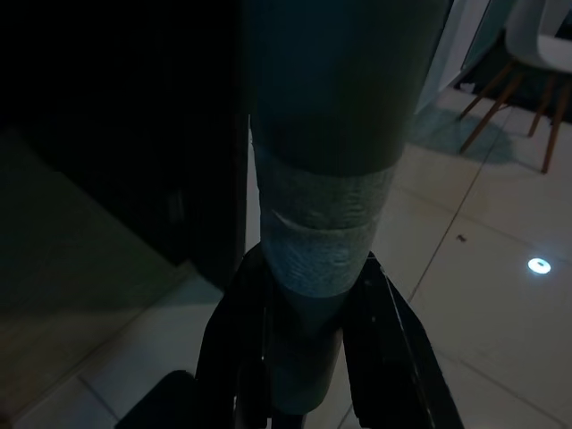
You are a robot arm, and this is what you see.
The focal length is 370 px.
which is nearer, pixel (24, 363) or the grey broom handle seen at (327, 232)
The grey broom handle seen at (327, 232).
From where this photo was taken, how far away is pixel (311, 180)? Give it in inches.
2.2 inches.
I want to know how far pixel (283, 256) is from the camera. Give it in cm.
6.7 centimeters.
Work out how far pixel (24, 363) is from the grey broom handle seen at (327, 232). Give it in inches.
39.3 inches.
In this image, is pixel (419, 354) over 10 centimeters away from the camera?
No.
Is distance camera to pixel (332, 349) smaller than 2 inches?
No.
